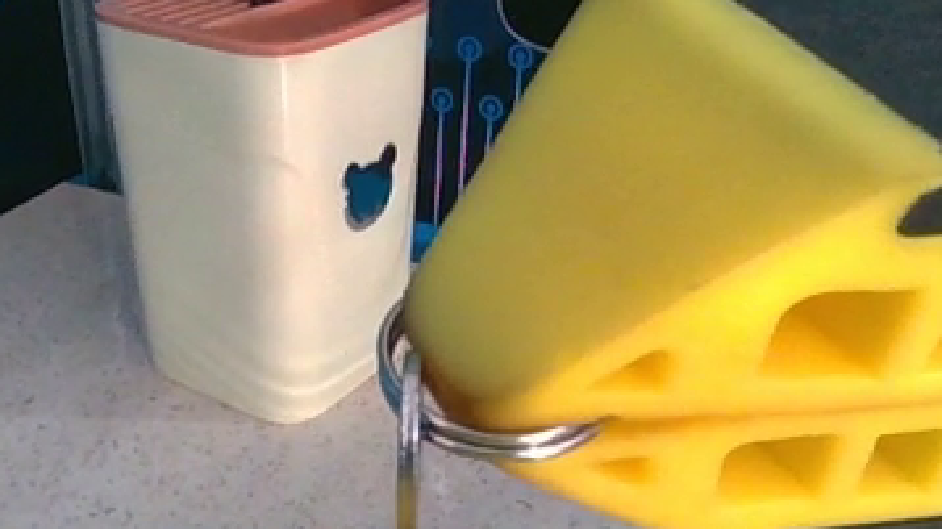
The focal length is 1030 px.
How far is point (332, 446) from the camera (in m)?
0.522
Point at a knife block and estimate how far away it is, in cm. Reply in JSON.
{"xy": [264, 117], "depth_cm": 44.8}
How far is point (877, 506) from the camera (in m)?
0.093
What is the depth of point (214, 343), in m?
0.531
